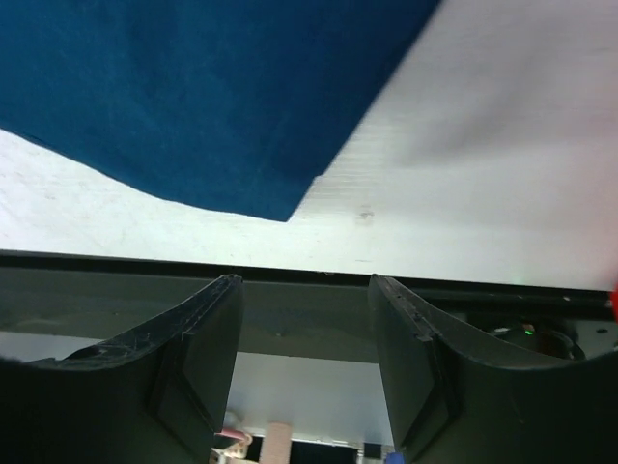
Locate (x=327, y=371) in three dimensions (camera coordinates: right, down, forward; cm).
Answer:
(2.1, 14.5, 39.0)

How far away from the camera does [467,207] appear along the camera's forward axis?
0.617ft

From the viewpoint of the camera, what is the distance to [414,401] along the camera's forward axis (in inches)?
3.57

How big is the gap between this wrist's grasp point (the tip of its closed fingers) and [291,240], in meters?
0.080

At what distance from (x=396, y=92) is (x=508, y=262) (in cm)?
12.8

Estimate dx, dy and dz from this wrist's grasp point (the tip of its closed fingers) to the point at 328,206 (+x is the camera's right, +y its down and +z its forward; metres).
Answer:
(0.014, -0.032, 0.052)

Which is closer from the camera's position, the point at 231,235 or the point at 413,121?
the point at 413,121

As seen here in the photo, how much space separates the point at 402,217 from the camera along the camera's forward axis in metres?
0.199

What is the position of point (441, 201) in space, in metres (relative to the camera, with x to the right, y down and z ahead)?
(0.067, -0.014, 0.188)

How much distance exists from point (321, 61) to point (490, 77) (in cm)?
6.2

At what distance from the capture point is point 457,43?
13.0cm

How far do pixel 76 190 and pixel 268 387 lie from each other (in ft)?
1.095

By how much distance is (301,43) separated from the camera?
135mm

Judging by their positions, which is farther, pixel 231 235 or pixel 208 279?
pixel 208 279

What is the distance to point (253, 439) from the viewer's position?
69.3 cm

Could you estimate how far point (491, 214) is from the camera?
0.189m

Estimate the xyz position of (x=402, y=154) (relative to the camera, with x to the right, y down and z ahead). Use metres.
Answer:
(0.042, -0.034, 0.169)

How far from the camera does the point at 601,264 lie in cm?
20.7

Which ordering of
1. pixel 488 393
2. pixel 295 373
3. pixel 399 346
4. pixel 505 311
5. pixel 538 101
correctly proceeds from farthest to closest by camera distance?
pixel 295 373 > pixel 505 311 > pixel 538 101 > pixel 399 346 > pixel 488 393

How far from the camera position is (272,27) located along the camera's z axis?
13.2cm

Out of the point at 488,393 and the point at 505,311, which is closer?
the point at 488,393

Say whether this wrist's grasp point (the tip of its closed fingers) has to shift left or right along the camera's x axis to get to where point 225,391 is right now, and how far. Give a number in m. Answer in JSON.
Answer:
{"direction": "left", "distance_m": 0.023}

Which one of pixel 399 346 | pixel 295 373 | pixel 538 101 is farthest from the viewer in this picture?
pixel 295 373

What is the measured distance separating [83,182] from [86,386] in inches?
7.75

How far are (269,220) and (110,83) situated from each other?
102 mm

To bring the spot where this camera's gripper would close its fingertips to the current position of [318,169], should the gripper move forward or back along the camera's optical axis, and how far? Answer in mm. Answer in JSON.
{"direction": "forward", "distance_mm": 31}
